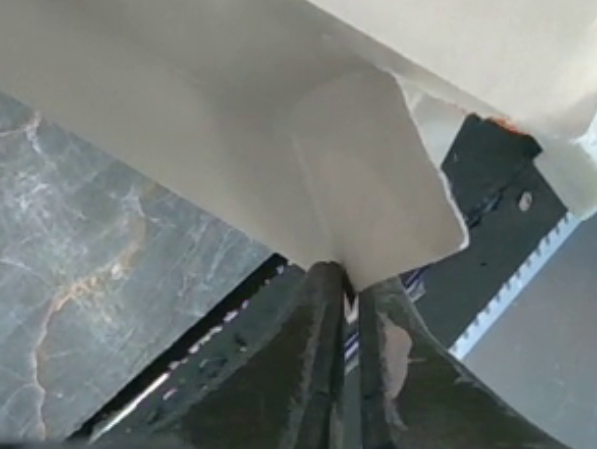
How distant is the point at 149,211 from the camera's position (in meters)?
0.36

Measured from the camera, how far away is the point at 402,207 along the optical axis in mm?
125

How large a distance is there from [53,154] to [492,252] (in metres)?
0.27

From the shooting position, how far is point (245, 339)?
397mm

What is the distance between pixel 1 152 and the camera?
0.32 metres

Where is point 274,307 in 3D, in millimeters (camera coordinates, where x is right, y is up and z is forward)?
(-10, -37, 404)

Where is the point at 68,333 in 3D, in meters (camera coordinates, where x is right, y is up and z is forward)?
(-0.087, -0.041, 0.347)

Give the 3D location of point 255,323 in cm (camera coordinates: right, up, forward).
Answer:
(-1.8, -4.3, 39.9)

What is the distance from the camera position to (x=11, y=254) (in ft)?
1.07

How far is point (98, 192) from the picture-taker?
1.132 feet

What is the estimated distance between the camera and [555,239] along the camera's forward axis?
544mm

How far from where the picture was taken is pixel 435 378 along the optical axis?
9.3 cm

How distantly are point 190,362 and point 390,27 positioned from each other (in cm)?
29.1

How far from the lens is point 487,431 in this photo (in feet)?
0.26
